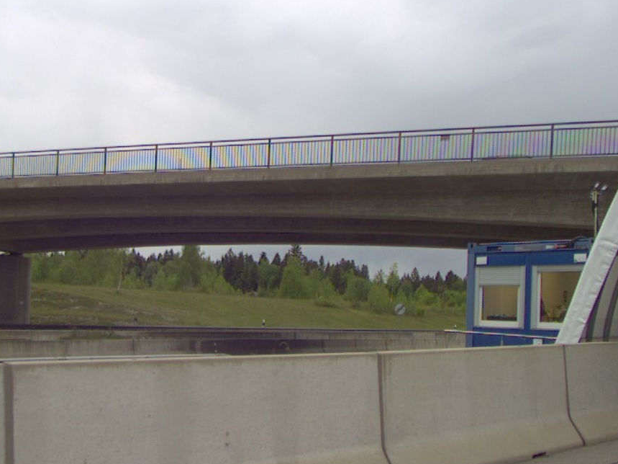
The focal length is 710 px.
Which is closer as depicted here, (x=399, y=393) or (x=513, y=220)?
(x=399, y=393)

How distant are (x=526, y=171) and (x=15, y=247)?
3268 cm

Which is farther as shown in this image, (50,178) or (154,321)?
(154,321)

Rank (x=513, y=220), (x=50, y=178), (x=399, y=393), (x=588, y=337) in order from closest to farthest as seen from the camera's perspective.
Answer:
(x=399, y=393) → (x=588, y=337) → (x=513, y=220) → (x=50, y=178)

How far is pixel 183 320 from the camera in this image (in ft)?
206

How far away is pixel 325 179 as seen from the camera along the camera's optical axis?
2817cm

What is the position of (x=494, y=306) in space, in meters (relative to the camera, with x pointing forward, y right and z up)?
(16.75, 4.04, -1.63)

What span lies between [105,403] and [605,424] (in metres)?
7.17

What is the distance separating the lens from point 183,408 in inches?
193

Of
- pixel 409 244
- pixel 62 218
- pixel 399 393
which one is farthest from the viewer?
pixel 409 244

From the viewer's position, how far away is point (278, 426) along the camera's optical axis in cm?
552

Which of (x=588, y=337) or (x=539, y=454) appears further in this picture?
(x=588, y=337)

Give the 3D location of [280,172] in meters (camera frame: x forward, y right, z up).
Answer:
(28.58, -1.19, 2.22)

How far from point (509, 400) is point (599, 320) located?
4411mm

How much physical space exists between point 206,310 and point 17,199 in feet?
129

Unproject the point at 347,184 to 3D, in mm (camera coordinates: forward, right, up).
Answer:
(28964, 1388, 1761)

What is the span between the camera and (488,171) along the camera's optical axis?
26.9 metres

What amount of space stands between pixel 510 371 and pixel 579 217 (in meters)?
21.3

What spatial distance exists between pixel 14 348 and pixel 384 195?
15594 millimetres

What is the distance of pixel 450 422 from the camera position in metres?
7.20

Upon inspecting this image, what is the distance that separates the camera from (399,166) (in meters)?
27.6

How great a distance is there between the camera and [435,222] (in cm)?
3427

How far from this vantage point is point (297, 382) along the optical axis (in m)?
5.74
